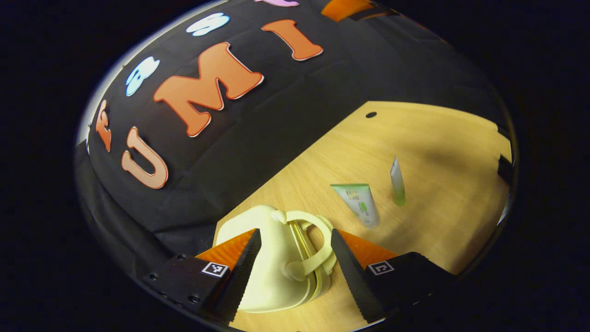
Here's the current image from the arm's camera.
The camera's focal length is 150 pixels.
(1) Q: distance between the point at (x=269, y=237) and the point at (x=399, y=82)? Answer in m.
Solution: 0.766
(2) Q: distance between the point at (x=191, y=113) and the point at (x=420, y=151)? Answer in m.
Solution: 0.762
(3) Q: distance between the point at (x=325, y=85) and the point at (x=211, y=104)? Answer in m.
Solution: 0.466
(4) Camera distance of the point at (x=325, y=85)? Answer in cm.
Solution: 52.1
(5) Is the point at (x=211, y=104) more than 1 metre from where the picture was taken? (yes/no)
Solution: no
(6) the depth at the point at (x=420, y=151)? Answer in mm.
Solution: 265
